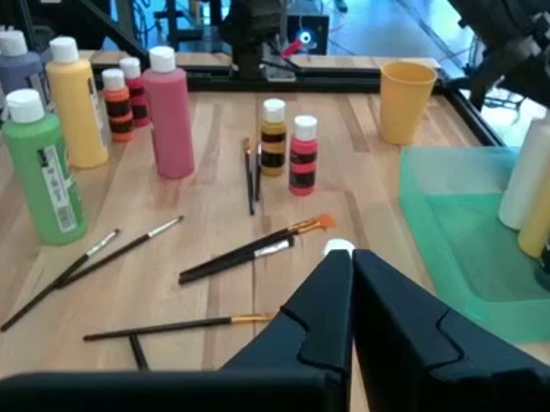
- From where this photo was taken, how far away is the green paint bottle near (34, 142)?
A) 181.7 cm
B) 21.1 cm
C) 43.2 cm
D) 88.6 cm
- C) 43.2 cm
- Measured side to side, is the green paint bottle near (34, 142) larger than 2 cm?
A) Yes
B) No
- A) Yes
